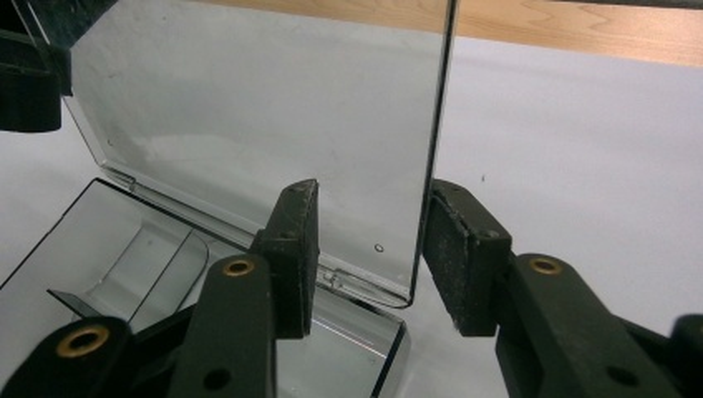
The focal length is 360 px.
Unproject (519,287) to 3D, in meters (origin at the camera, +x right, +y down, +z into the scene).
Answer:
(0.030, 0.016, 0.063)

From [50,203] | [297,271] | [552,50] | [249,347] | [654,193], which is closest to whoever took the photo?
[249,347]

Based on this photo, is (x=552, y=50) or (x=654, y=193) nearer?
(x=654, y=193)

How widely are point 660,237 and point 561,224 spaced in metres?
0.04

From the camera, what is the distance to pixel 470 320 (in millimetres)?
75

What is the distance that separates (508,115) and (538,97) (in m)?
0.02

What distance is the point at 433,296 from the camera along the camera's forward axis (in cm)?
16.7

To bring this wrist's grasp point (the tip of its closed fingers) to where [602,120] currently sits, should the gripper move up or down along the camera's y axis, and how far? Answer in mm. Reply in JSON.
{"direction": "up", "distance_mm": 49}

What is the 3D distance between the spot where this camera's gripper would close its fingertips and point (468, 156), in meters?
0.11

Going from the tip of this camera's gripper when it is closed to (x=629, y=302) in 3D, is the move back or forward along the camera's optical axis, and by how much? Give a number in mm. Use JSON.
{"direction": "forward", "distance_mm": 35}

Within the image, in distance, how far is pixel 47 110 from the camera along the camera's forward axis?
138mm

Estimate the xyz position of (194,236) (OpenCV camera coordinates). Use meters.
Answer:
(-0.081, 0.020, 0.186)

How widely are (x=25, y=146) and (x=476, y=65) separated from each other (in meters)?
0.37

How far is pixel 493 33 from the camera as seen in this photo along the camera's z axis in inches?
10.70

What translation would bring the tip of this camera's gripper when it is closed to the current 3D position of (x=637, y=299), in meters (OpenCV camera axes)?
(0.109, 0.035, 0.034)

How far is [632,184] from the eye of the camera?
171 mm

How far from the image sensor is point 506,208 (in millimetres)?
180

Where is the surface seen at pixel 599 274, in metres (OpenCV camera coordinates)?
(0.108, 0.033, 0.155)

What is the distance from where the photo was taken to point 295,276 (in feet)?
0.24

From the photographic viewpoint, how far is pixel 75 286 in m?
0.20

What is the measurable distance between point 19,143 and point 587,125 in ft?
1.42

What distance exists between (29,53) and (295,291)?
175 mm

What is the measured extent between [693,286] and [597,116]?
3.69 inches

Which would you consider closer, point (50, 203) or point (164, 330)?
point (164, 330)

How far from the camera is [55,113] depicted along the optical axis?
0.14m

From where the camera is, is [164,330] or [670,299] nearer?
[164,330]

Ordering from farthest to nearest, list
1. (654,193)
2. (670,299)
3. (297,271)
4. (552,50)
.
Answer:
(552,50) → (654,193) → (670,299) → (297,271)
